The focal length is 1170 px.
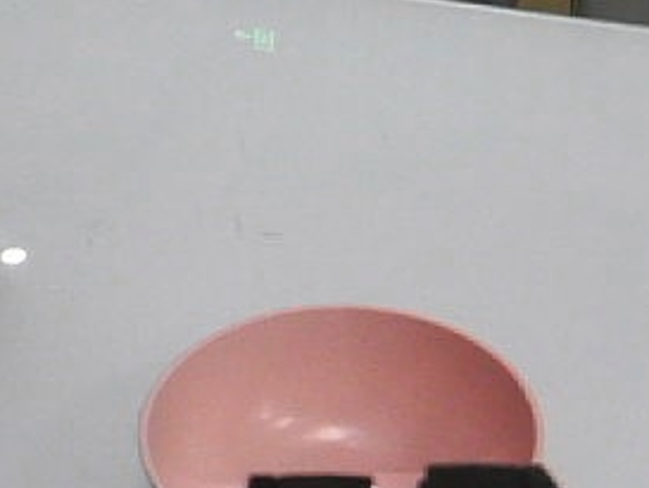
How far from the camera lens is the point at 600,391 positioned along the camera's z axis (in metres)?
0.501

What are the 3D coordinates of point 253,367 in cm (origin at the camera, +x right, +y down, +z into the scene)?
(-2.7, 4.6, 44.0)

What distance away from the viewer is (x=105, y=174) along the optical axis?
0.667m

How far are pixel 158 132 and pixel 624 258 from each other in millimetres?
292

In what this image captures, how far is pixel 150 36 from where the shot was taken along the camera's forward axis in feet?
2.798

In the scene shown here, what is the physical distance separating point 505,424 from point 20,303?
25.1 cm

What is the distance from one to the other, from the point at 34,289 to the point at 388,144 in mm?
243

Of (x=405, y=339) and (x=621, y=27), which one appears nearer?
(x=405, y=339)

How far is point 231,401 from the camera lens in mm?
434

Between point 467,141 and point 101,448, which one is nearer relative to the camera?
point 101,448

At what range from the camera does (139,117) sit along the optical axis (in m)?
0.734

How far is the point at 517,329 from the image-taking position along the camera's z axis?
54.0cm

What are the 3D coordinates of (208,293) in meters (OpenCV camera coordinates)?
(-0.056, 0.024, 0.562)

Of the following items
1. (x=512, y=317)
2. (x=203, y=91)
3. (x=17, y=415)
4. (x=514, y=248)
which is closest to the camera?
(x=17, y=415)

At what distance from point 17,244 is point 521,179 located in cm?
27.9

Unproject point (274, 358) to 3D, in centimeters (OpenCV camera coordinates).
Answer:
(-1.9, 4.3, 44.4)

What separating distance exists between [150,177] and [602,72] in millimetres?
335

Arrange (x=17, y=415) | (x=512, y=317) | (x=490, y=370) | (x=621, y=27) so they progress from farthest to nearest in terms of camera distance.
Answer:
1. (x=621, y=27)
2. (x=512, y=317)
3. (x=17, y=415)
4. (x=490, y=370)

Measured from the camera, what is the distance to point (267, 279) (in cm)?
57.5

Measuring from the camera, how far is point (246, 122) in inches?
28.69

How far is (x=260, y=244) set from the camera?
60.5cm

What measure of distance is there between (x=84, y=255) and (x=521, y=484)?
0.497m

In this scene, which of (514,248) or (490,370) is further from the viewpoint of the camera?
(514,248)
